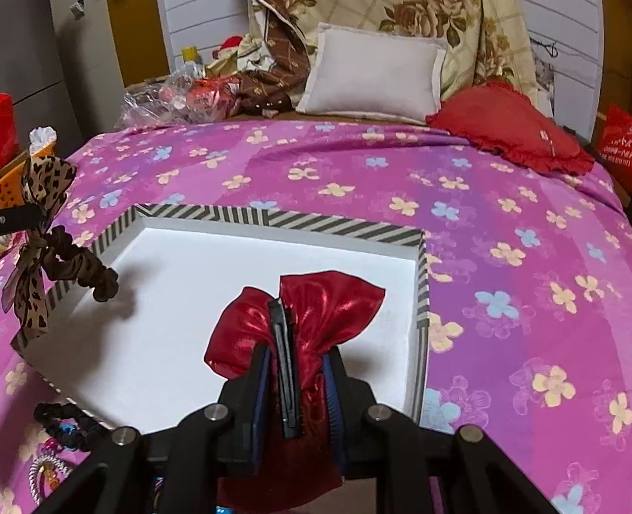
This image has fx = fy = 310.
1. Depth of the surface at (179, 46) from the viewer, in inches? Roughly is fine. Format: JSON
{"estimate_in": 39}
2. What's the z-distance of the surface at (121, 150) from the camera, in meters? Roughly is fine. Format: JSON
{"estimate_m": 0.64}
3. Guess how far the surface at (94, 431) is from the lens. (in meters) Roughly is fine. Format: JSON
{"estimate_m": 0.14}
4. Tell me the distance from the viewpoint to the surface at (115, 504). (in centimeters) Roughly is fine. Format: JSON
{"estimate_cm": 4}
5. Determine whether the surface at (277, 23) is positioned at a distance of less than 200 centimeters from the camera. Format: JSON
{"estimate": true}
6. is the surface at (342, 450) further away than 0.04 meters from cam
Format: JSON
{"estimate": true}
